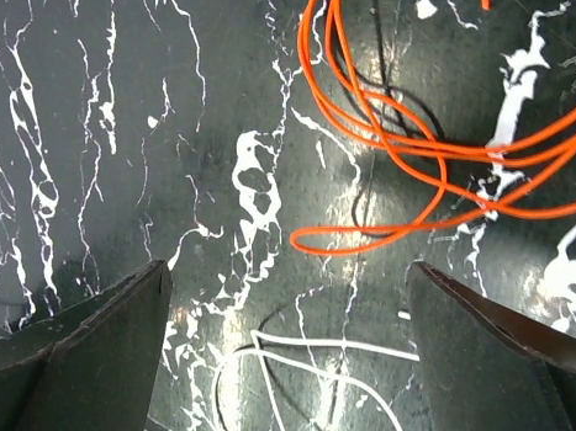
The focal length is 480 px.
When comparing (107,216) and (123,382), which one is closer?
(123,382)

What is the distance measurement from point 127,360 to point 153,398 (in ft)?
0.707

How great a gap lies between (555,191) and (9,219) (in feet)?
1.071

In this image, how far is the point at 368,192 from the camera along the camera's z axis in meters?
0.187

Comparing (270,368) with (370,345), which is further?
(270,368)

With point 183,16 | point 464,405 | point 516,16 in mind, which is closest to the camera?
point 464,405

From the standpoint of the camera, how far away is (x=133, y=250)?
27.0 centimetres

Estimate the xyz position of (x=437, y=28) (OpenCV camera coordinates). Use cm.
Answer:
(4.9, -6.1, 15.6)

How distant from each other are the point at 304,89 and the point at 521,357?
135 millimetres

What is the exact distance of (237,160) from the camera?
214 mm

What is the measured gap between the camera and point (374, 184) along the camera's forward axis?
7.26 inches

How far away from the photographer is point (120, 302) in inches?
4.27

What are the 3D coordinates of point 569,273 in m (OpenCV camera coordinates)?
(0.093, 0.019, 0.159)

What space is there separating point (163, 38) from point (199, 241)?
9.7cm

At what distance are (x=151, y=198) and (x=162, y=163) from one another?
0.022m

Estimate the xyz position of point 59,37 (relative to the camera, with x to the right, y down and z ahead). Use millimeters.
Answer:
(-118, -92, 248)

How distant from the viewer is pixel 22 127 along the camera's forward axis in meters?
0.288

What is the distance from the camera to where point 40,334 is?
0.090m

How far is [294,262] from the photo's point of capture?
0.215 metres

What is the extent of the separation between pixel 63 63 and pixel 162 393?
7.86 inches

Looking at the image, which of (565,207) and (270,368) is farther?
(270,368)

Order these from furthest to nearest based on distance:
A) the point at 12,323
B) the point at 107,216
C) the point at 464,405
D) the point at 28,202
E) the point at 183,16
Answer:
the point at 12,323 > the point at 28,202 > the point at 107,216 > the point at 183,16 > the point at 464,405

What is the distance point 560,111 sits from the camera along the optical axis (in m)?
0.146
